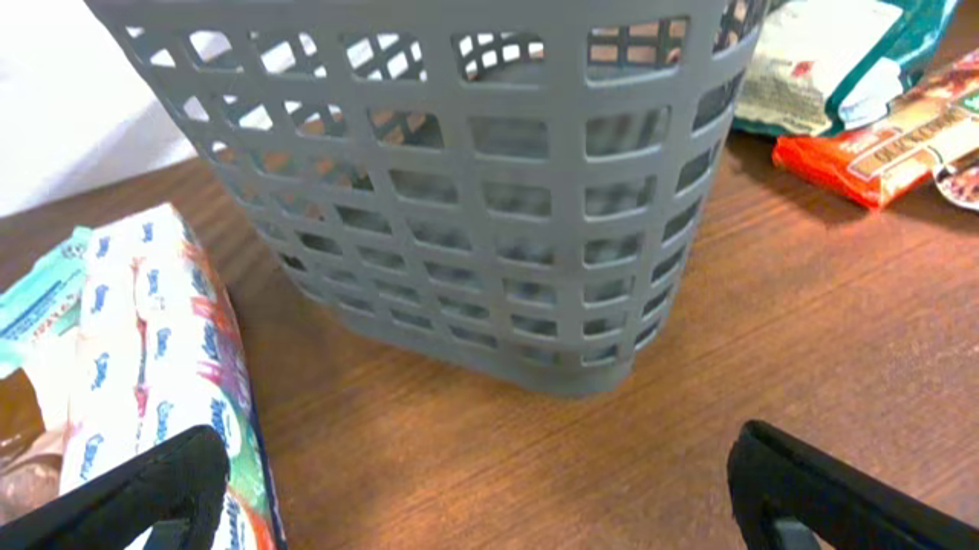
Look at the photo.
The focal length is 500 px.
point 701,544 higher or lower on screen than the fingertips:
lower
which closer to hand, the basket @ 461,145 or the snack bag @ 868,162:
basket
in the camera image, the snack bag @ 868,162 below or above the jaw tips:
above
